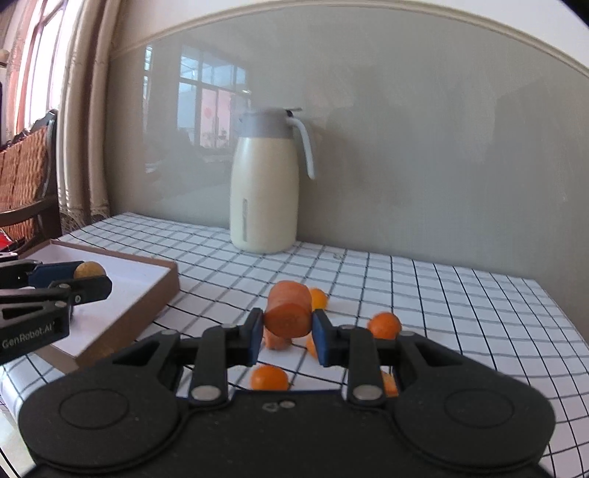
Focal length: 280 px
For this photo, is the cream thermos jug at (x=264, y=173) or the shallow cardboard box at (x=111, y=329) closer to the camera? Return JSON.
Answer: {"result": "shallow cardboard box"}
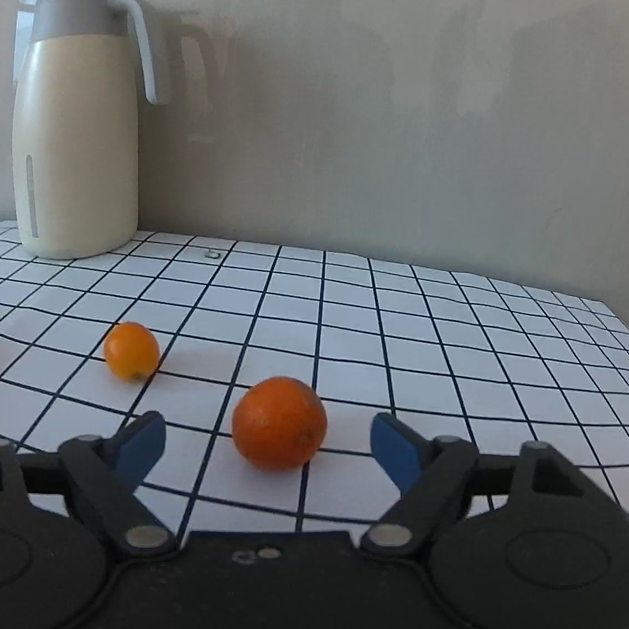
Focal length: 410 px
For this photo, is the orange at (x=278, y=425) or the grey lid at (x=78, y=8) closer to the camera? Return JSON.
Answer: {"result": "orange"}
